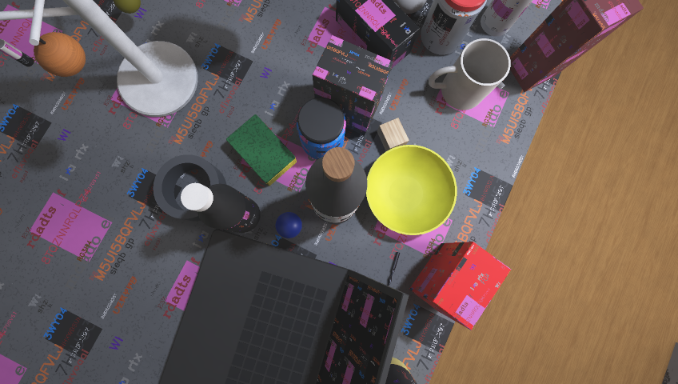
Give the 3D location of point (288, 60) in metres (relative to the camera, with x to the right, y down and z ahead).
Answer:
(-0.091, -0.236, 0.689)

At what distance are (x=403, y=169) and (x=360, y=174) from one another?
226mm

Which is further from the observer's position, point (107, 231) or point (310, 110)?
point (107, 231)

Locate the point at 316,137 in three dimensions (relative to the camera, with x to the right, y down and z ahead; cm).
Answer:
(-3.3, -8.0, 55.8)

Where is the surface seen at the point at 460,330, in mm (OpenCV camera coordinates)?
(480, 547, 1520)

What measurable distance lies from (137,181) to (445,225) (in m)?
0.530

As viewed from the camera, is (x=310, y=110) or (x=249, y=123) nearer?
(x=310, y=110)

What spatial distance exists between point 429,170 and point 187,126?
0.425 metres

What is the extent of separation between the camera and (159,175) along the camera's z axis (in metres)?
0.605

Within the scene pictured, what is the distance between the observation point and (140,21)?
2.276ft

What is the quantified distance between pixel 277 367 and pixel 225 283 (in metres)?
0.155

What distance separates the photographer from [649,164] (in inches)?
64.48

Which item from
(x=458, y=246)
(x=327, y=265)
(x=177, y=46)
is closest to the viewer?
(x=458, y=246)

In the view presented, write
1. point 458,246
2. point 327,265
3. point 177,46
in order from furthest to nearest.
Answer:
1. point 177,46
2. point 327,265
3. point 458,246

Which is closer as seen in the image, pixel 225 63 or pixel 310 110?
pixel 310 110

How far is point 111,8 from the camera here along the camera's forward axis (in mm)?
696

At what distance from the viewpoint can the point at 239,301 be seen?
615mm

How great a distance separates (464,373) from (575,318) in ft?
1.650

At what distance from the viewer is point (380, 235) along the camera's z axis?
25.47 inches

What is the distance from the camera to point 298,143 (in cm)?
66.7

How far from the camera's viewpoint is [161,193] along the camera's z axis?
1.972 feet

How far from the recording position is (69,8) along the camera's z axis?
46.9cm

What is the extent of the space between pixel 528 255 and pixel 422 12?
3.990 feet
